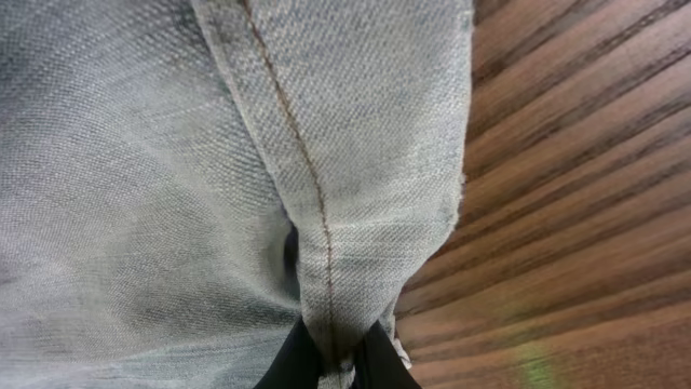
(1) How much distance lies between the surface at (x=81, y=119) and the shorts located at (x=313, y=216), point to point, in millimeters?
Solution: 48 millimeters
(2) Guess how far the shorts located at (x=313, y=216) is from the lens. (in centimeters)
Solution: 7.1 centimeters
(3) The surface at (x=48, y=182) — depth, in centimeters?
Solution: 7.5 centimeters
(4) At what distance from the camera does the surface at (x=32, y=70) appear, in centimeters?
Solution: 6.1 centimeters
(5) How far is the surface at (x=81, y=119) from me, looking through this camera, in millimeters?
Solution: 66 millimeters
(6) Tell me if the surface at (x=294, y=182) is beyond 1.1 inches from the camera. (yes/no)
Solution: yes
